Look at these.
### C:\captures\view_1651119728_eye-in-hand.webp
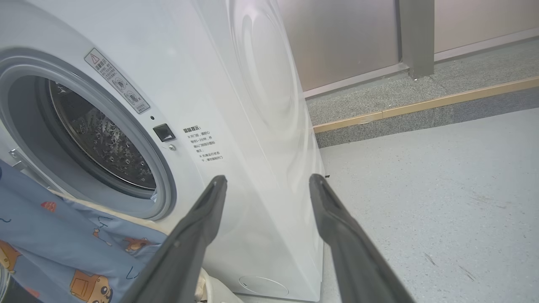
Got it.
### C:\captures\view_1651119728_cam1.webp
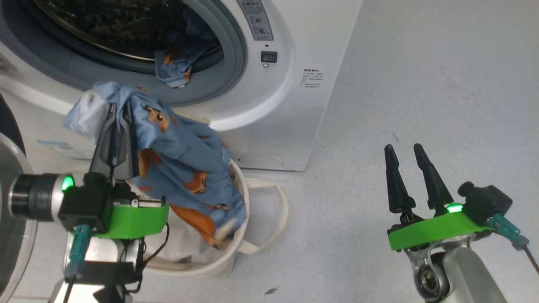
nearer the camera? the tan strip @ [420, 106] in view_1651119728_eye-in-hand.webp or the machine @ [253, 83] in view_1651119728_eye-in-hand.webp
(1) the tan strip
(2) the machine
2
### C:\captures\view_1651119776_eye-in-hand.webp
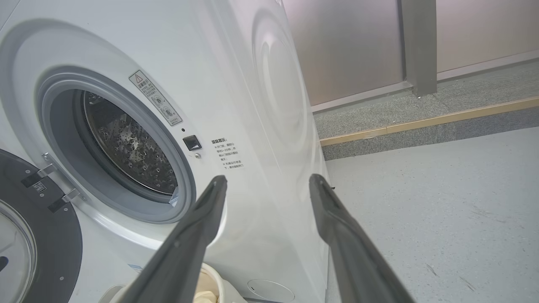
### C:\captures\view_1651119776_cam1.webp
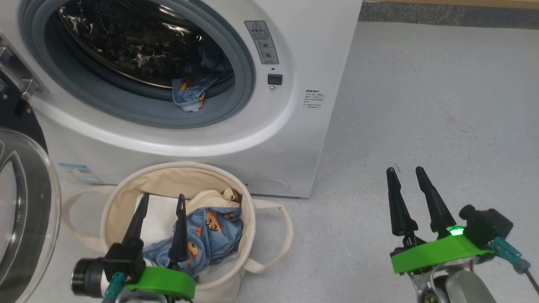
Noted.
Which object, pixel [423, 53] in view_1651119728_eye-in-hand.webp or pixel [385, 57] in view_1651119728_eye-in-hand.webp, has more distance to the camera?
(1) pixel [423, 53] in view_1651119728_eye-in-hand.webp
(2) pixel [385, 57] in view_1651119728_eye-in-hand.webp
2
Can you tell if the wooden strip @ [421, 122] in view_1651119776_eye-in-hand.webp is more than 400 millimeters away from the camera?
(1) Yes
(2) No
1
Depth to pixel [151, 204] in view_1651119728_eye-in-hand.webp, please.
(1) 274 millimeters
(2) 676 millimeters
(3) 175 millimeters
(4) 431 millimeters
4
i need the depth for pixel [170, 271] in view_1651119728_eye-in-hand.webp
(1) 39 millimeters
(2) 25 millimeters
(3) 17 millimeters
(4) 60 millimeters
4
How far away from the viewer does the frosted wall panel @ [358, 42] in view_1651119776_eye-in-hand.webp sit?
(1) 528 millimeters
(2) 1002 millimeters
2
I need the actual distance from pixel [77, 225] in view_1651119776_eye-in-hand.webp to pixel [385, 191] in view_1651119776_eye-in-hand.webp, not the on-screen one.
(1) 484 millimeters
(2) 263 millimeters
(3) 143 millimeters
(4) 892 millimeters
4
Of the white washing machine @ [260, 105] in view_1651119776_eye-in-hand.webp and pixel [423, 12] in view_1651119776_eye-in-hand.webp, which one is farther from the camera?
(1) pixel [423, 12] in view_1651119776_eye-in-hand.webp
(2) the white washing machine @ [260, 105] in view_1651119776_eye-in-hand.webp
1
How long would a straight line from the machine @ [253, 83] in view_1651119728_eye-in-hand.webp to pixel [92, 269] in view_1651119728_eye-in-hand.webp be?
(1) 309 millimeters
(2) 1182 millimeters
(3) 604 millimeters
1
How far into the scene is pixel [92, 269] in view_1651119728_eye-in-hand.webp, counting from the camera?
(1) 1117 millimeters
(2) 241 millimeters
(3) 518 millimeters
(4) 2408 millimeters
2
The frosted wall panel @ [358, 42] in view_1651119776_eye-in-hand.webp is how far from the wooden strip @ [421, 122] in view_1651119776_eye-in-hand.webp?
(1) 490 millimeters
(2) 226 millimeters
1
